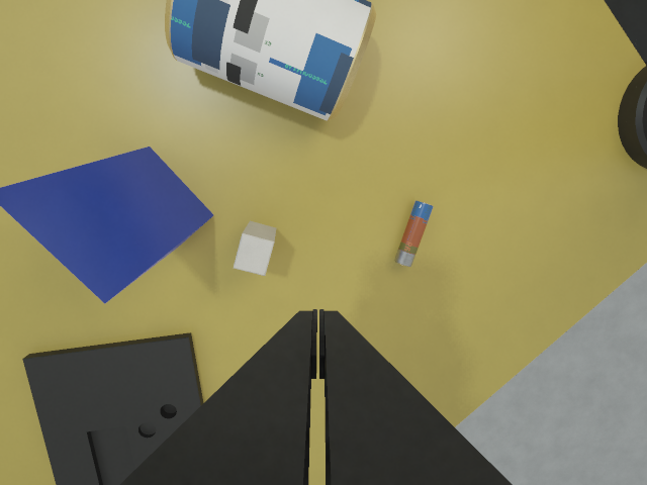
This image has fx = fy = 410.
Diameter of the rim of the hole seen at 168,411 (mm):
13 mm
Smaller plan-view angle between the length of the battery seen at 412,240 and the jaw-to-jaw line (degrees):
72 degrees
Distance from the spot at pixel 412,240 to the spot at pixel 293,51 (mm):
160 mm
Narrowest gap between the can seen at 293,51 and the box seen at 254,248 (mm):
84 mm
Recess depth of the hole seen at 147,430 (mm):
4 mm
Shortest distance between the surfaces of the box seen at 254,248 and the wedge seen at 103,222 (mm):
27 mm
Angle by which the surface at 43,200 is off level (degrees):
74 degrees
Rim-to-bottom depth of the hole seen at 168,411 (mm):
7 mm
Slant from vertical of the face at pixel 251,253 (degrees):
90 degrees
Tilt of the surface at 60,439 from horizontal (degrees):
0 degrees
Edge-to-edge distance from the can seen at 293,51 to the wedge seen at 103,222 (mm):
66 mm
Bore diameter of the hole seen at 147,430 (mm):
14 mm
